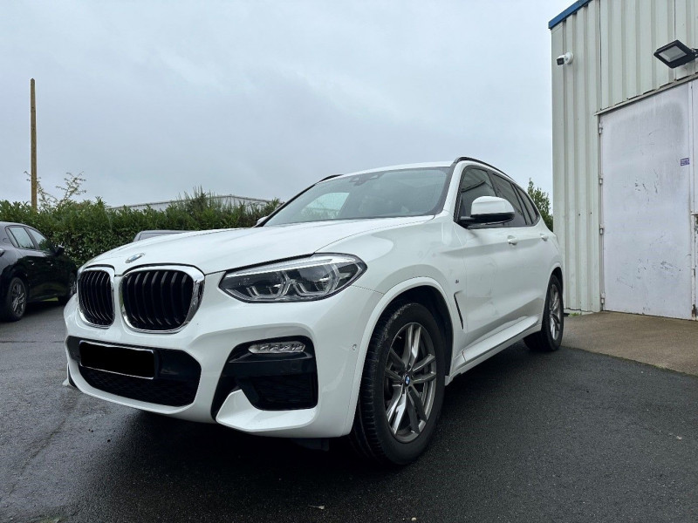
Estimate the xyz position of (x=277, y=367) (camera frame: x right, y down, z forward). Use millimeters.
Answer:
(-280, 412, 2141)

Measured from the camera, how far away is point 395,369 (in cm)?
257

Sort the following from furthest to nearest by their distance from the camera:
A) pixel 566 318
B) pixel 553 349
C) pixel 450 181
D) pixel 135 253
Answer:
pixel 566 318 > pixel 553 349 > pixel 450 181 > pixel 135 253

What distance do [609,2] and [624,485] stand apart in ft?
25.1

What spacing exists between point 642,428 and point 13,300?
792cm

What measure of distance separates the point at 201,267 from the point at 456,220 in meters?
1.62

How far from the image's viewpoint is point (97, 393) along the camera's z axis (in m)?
2.61

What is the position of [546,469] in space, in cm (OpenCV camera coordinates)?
(92, 97, 258)

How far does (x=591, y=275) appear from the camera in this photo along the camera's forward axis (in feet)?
27.4

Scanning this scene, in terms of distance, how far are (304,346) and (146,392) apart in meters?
0.76

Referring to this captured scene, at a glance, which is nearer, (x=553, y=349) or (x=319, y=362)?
(x=319, y=362)

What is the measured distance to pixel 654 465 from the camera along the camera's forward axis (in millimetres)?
2625

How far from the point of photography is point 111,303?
2.52 m

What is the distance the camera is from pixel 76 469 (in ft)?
8.72

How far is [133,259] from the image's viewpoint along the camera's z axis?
8.29ft

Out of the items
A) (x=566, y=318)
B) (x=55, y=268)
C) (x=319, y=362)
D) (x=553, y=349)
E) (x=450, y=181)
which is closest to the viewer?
(x=319, y=362)

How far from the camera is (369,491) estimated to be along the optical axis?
2.37 meters

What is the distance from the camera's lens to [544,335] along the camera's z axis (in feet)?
16.2

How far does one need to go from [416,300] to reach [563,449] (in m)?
1.07

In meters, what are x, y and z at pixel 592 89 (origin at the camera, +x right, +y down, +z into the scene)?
(3.68, -2.60, 8.30)

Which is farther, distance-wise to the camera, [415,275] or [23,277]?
[23,277]

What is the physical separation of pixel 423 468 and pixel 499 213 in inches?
58.8

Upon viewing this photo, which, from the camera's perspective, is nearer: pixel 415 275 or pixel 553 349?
pixel 415 275
